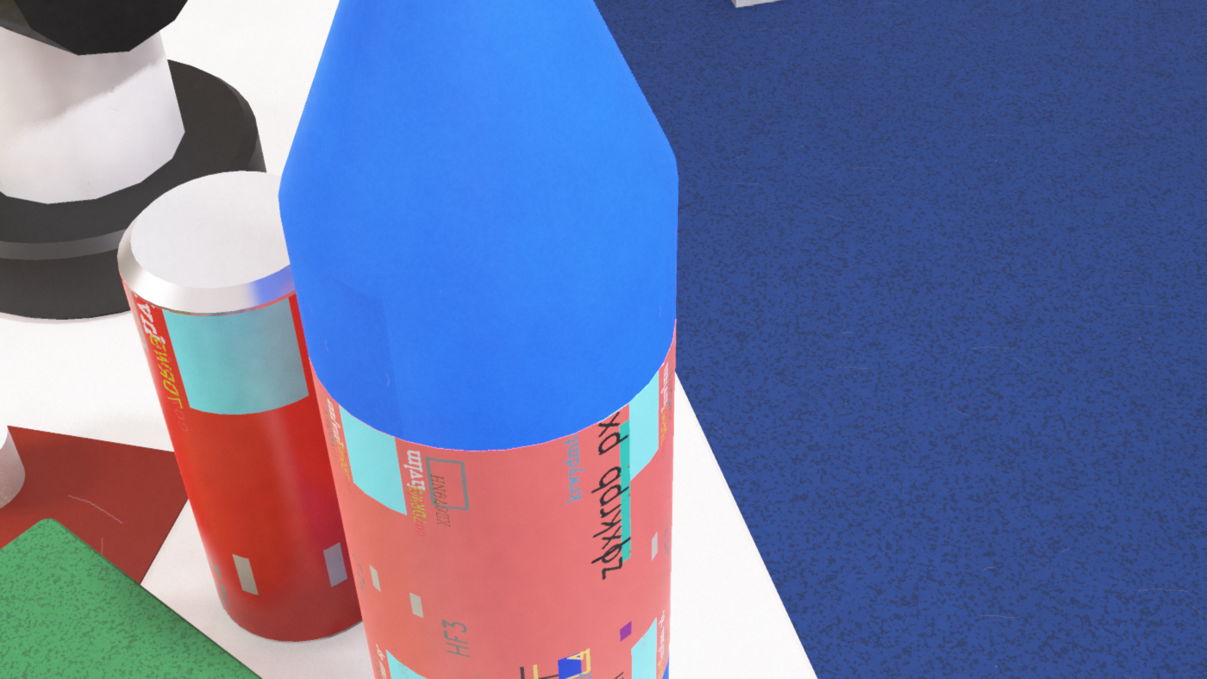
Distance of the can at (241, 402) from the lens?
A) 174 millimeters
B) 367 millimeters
B
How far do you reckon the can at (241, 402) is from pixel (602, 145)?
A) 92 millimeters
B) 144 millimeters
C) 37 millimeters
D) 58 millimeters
B
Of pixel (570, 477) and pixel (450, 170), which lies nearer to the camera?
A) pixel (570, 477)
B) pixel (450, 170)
B
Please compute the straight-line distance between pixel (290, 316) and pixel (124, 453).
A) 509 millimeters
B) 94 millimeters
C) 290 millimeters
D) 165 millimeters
D
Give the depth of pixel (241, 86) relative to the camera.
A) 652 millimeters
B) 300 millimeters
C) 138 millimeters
A
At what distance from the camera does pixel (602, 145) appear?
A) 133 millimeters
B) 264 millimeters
B
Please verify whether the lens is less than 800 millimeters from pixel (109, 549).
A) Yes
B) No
A
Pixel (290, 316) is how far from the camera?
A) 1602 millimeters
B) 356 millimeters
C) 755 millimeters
B
